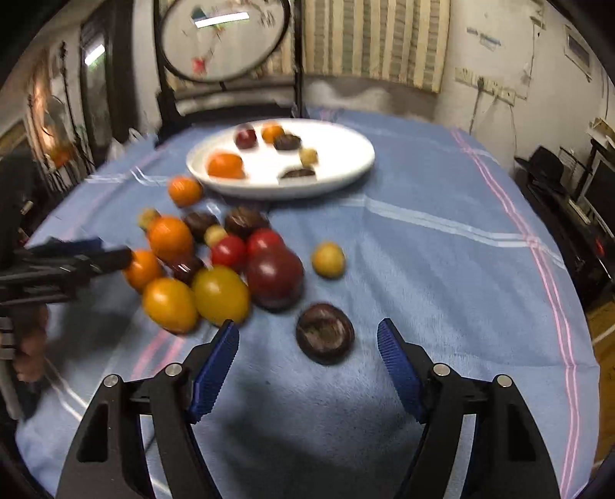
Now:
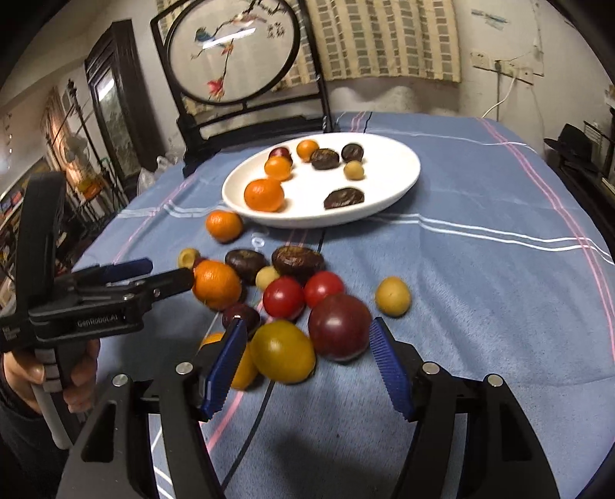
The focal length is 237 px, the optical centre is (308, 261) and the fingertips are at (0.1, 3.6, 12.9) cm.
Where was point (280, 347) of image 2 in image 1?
[217, 288]
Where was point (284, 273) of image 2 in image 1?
[232, 232]
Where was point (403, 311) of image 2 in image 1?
[337, 274]
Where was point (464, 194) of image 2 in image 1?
[417, 188]
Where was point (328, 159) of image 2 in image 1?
[291, 143]
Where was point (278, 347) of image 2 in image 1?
[216, 288]
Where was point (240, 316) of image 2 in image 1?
[186, 265]
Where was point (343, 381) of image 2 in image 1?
[275, 330]
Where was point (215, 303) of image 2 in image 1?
[166, 253]
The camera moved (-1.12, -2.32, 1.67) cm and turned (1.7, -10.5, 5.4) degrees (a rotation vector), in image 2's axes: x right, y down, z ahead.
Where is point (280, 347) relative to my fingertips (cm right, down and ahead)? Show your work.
Match in image 1: (217, 288)
Lens distortion: small
Corrected for the turn = (217, 288) rotated by (-1.7, 10.5, -5.4) degrees = (267, 300)
Shift in y = 300 − 347 = -47 px
Pixels from centre = 300 − 261 = 39 px
Depth = (focal length × move down − pixels from centre × move ahead) ÷ shift = (237 × (-2.32) − 39 × 1.67) ÷ (-47) = (-549.84 − 65.13) ÷ (-47) = -614.97 ÷ (-47) = 13.1 cm
Right of the camera ≈ -1.7 cm
Down from the camera ≈ 5.0 cm
Offset = (right, down, depth) − fingertips = (-1.7, 5.0, 13.1) − (0.1, 3.6, 12.9) = (-1.8, 1.4, 0.2) cm
If I closed now, would that point be between the fingertips? maybe
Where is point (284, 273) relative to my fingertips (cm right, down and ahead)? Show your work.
Match in image 1: (232, 232)
Lens distortion: small
Corrected for the turn = (232, 232) rotated by (-1.7, 10.5, -5.4) degrees = (276, 245)
Shift in y = 245 − 273 = -28 px
Pixels from centre = 245 − 261 = -16 px
Depth = (focal length × move down − pixels from centre × move ahead) ÷ shift = (237 × (-2.32) − (-16) × 1.67) ÷ (-28) = (-549.84 − (-26.72)) ÷ (-28) = -523.12 ÷ (-28) = 18.7 cm
Right of the camera = (x − centre x) × depth ÷ focal length = (284 − 308) × 18.7 ÷ 237 = -1.9 cm
Down from the camera = (y − centre y) × depth ÷ focal length = (273 − 261) × 18.7 ÷ 237 = 0.9 cm
Offset = (right, down, depth) − fingertips = (-1.9, 0.9, 18.7) − (0.1, 3.6, 12.9) = (-2.0, -2.7, 5.8) cm
If I closed now, would that point be between the fingertips? no
